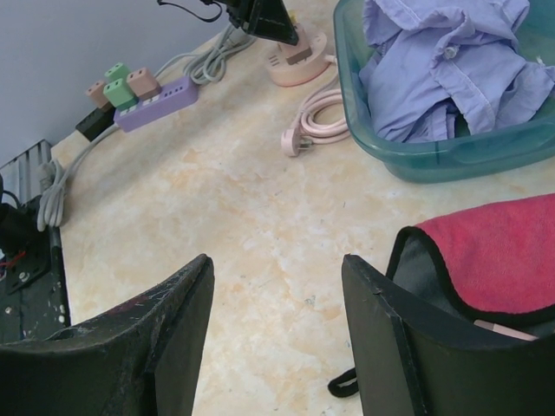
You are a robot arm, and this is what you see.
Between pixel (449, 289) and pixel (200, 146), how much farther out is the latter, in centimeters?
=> about 28.6 centimetres
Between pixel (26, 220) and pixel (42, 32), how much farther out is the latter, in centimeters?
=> about 12.7 centimetres
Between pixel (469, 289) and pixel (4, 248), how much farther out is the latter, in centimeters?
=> about 26.7 centimetres
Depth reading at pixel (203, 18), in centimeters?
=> about 83.4 centimetres
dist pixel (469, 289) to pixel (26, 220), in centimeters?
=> about 62.5 centimetres
